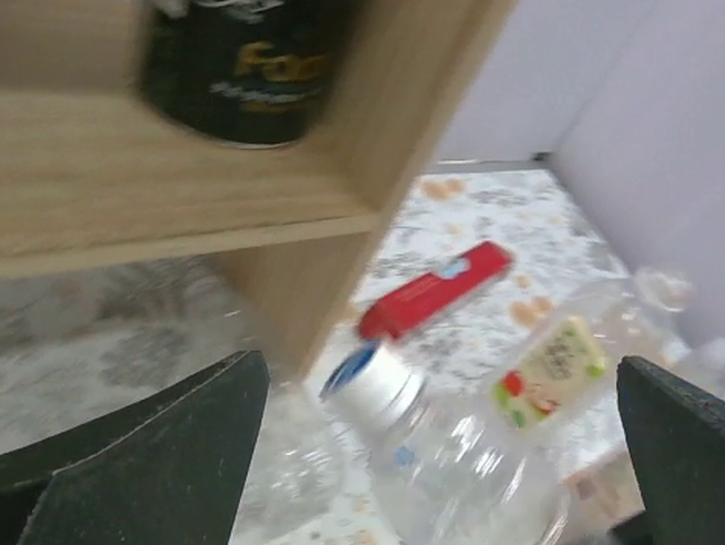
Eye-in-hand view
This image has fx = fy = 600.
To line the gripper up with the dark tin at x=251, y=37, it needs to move 9.3 centimeters left.
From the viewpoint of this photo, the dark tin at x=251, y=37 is 28.6 centimeters away.
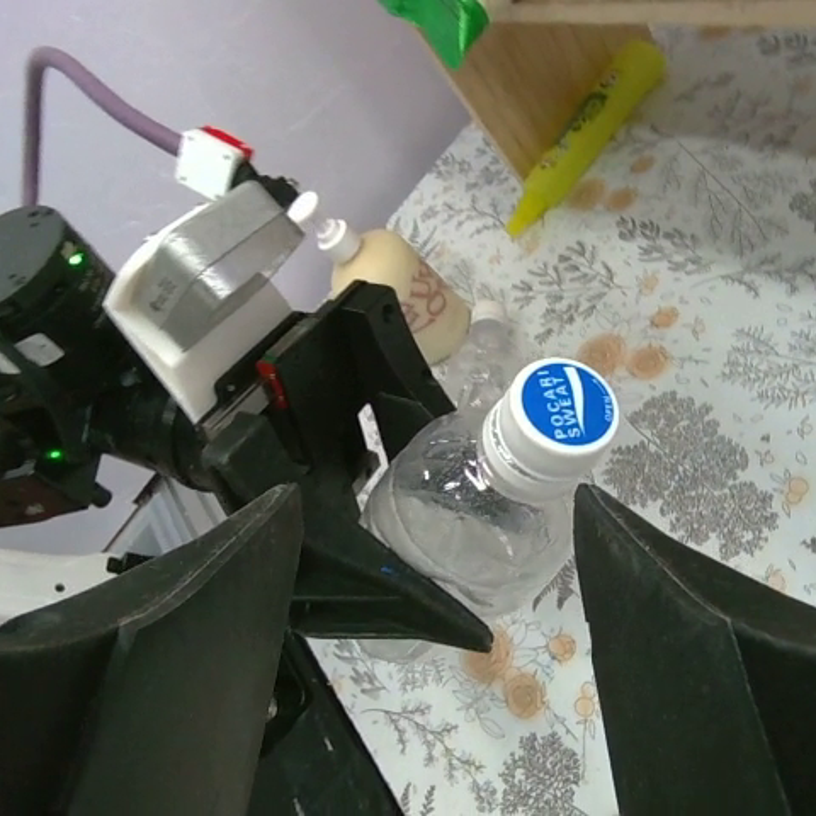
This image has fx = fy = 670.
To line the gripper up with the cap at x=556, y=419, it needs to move 3.0 centimeters right.
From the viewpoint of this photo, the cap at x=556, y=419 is 17.1 centimeters away.
